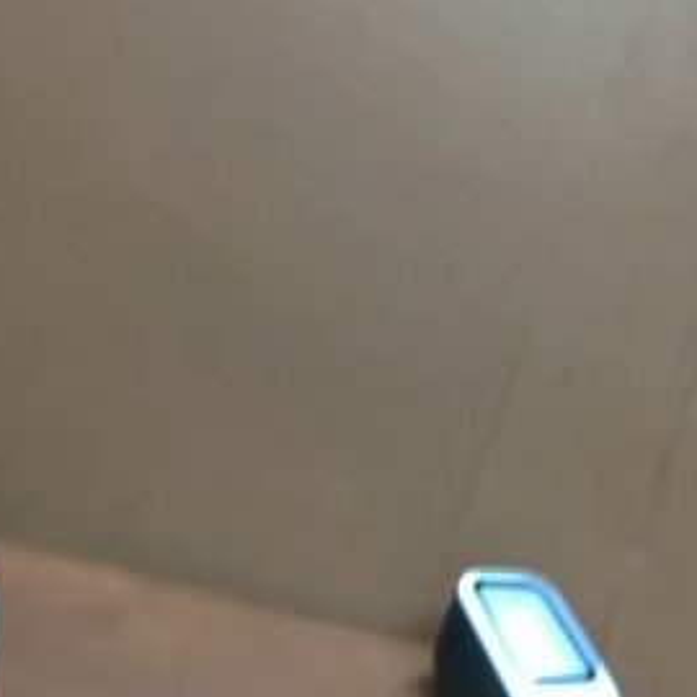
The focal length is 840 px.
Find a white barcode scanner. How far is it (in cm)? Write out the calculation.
Pixel: (522, 680)
Opposite edges: (434, 663), (602, 663)
Span in the image = 602 - 434 = 168 px
Actual span ≈ 11.2 cm
Depth = focal length · actual span / span in the image = 840 · 11.2 / 168 = 56.0 cm
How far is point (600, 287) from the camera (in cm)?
64.0
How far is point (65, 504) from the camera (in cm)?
64.0
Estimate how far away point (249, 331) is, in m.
0.630
